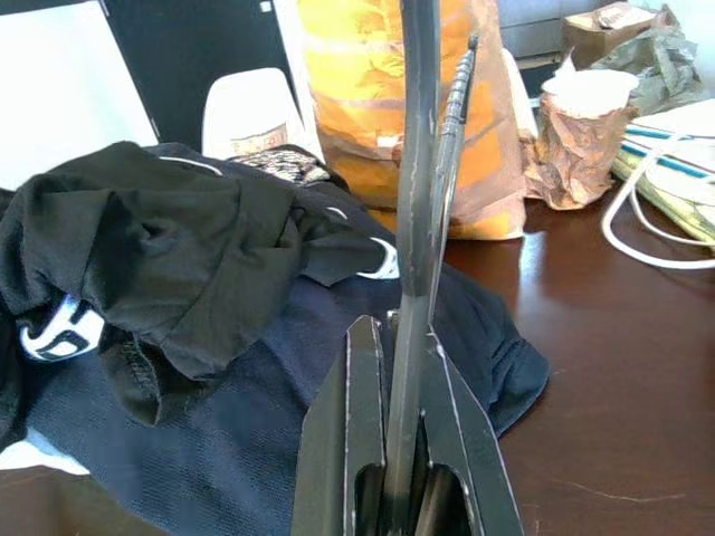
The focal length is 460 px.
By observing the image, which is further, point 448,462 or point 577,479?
point 577,479

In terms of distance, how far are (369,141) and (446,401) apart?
0.396m

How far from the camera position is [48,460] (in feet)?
0.775

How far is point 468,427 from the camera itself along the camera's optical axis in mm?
71

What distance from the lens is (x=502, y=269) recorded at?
457mm

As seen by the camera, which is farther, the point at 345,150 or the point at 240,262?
the point at 345,150

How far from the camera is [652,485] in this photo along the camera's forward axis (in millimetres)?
259

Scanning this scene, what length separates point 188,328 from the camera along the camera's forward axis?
8.15 inches

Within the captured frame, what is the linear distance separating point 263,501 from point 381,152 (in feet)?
1.074

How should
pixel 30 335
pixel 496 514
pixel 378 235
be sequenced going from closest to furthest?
pixel 496 514
pixel 30 335
pixel 378 235

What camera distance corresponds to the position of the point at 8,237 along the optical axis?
0.199 metres

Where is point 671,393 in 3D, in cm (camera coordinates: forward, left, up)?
(30.7, -21.1, -8.7)

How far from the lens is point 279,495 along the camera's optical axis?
0.208 meters

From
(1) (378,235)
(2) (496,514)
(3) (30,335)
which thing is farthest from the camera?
(1) (378,235)

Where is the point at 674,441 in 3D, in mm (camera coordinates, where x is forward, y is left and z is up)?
(279, -193, -109)

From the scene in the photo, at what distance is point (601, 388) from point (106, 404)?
1.020ft

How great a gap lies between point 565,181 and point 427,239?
48.4cm

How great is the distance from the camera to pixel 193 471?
8.46 inches

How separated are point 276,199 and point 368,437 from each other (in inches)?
7.87

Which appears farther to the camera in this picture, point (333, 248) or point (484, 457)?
point (333, 248)

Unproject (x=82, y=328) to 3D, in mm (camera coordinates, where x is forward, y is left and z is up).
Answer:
(206, 127, -29)

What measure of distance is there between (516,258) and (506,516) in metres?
0.432

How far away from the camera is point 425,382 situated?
7.8cm
